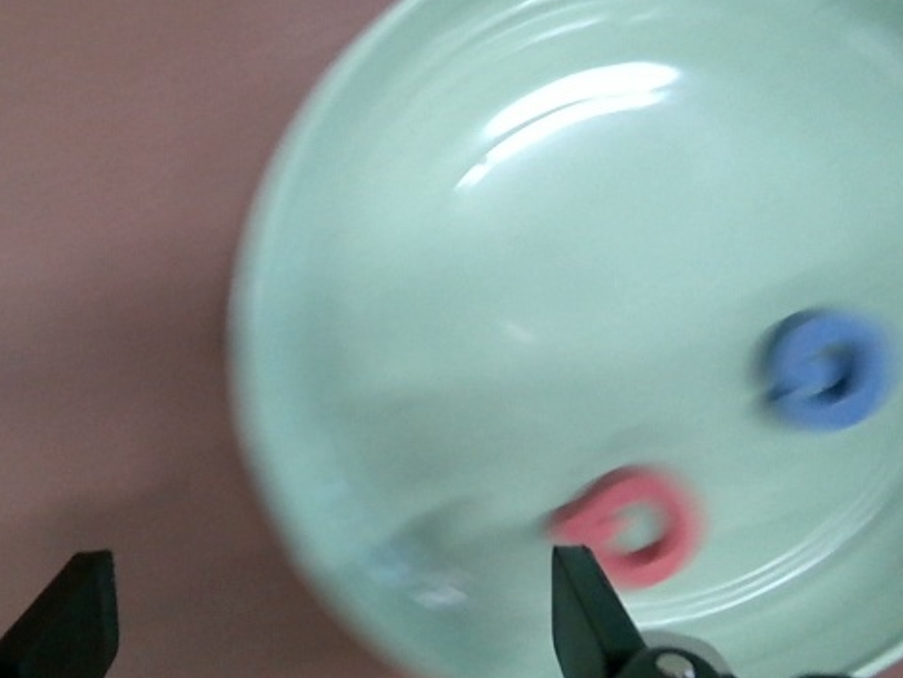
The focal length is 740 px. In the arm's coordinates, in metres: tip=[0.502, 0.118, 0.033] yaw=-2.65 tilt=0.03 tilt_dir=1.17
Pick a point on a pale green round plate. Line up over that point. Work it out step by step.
Pale green round plate: at (669, 125)
Where the gripper would land: (339, 524)
Offset right in the image ≈ 0.082 m
Offset up in the image ≈ 0.097 m
Image right, in the arm's axes = (cos(yaw), sin(yaw)) = (cos(-2.65), sin(-2.65)) = (-0.882, -0.472)
Image up, in the arm's axes = (-sin(yaw), cos(yaw)) = (0.472, -0.882)
Move = offset right × image right + offset up × image up = 0.082 × (-0.882, -0.472) + 0.097 × (0.472, -0.882) = (-0.027, -0.124) m
Target = tip + move = (0.502, 0.118) + (-0.027, -0.124) = (0.475, -0.006) m
Distance to move = √((-0.027)² + (-0.124)²) = 0.127 m
Lined up already (within 0.02 m)? 0.127 ≥ 0.02, so no
